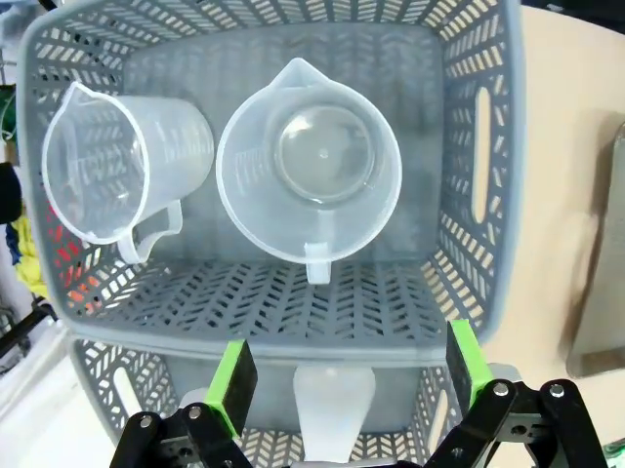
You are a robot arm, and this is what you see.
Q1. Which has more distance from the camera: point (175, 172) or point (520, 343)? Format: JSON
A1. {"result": "point (520, 343)"}

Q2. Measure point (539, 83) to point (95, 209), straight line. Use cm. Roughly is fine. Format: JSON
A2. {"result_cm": 38}

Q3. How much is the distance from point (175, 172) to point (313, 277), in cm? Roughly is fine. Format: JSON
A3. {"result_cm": 11}

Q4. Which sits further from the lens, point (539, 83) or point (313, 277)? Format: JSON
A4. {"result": "point (539, 83)"}

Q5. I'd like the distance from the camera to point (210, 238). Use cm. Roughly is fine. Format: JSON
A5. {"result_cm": 31}

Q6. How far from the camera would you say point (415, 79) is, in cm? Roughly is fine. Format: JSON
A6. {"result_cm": 26}

